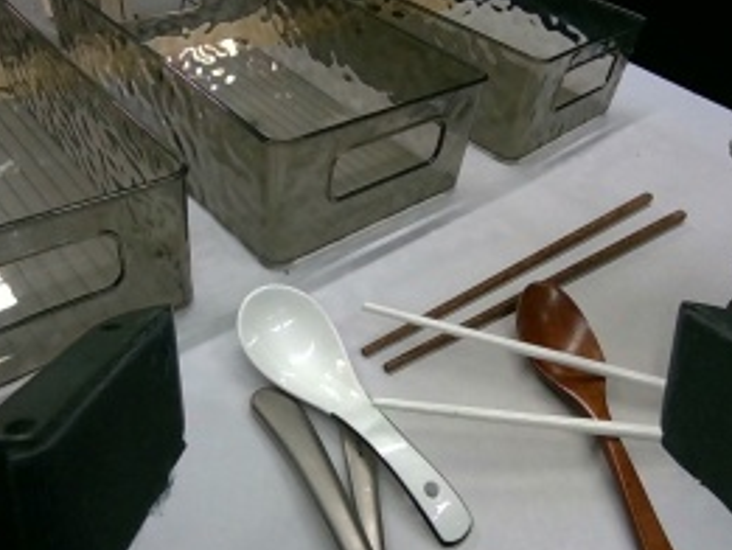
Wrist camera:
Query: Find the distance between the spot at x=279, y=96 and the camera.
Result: I'd estimate 45.9 cm.
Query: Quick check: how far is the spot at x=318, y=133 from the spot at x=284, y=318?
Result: ~8.6 cm
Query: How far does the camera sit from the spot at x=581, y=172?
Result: About 43.6 cm.
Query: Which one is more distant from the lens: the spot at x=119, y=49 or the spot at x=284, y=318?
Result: The spot at x=119, y=49 is deeper.
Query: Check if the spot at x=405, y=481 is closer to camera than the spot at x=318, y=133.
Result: yes
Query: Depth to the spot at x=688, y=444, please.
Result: Depth: 8.8 cm.
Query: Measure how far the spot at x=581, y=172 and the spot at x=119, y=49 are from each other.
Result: Close to 31.3 cm.
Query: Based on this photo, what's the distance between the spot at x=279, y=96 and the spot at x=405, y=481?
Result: approx 32.3 cm
